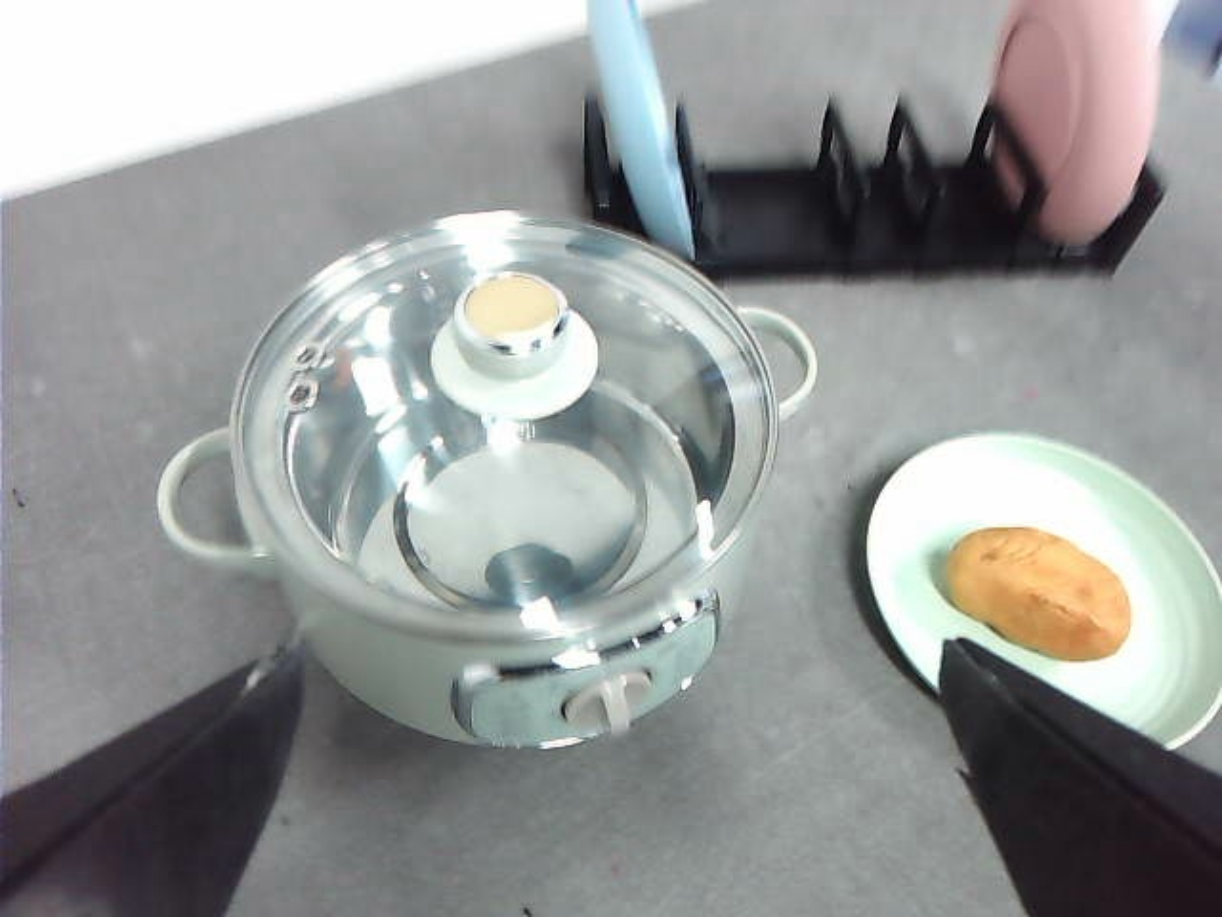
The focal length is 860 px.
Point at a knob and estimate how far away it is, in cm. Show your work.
Location: (600, 707)
Edges: (571, 723), (647, 689)
Size in pixels = sqrt((647 - 571)^2 + (723 - 689)^2) = 83 px
Actual size: about 3.5 cm
Distance from the camera = focal length * actual size / size in pixels = 860 * 3.5 / 83 = 36.3 cm
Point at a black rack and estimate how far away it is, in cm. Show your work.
Location: (905, 214)
Edges: (919, 134), (919, 272)
Size in pixels = 272 - 134 = 138 px
Actual size: about 10.0 cm
Distance from the camera = focal length * actual size / size in pixels = 860 * 10.0 / 138 = 62.3 cm
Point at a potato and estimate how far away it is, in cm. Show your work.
Location: (1054, 600)
Edges: (1015, 643), (1065, 542)
Size in pixels = sqrt((1065 - 1015)^2 + (643 - 542)^2) = 113 px
Actual size: about 6.1 cm
Distance from the camera = focal length * actual size / size in pixels = 860 * 6.1 / 113 = 46.4 cm
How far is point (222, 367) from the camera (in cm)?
57.9
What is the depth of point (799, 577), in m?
0.510
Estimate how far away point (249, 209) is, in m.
0.670
